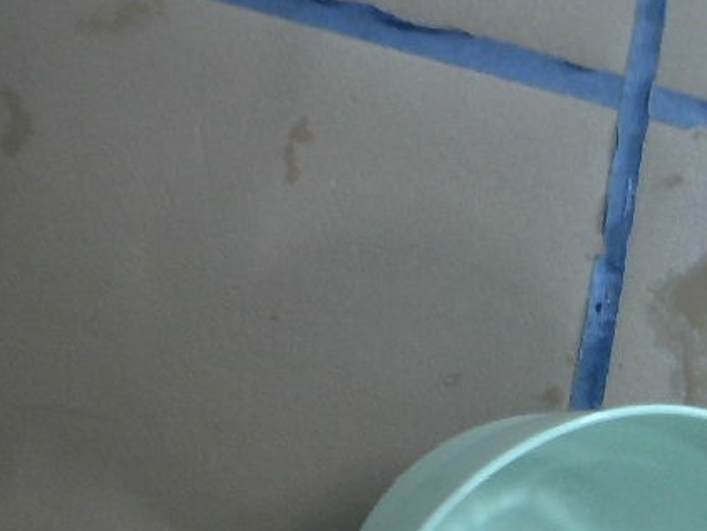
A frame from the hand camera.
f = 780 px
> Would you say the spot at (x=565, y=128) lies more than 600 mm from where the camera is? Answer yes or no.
no
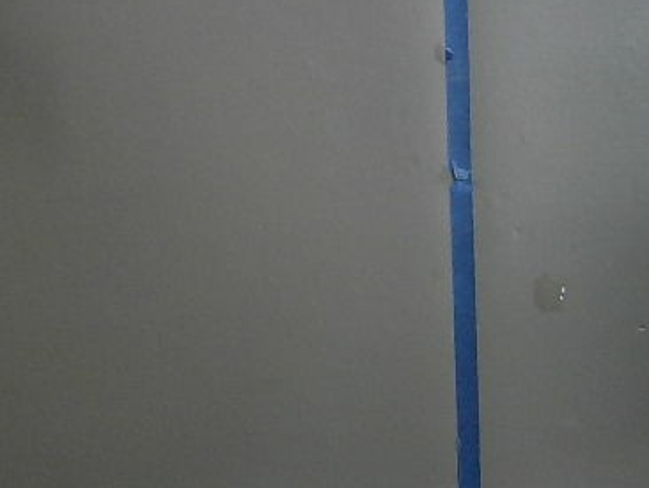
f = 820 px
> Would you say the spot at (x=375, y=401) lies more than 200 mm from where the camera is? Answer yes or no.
yes
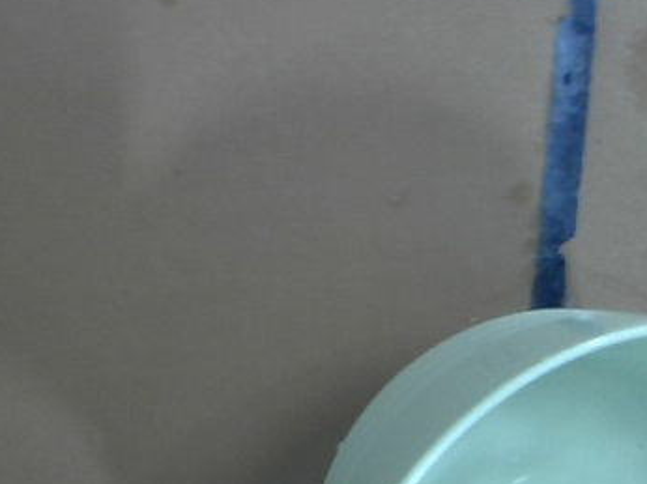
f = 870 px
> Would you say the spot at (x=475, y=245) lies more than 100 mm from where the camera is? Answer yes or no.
yes
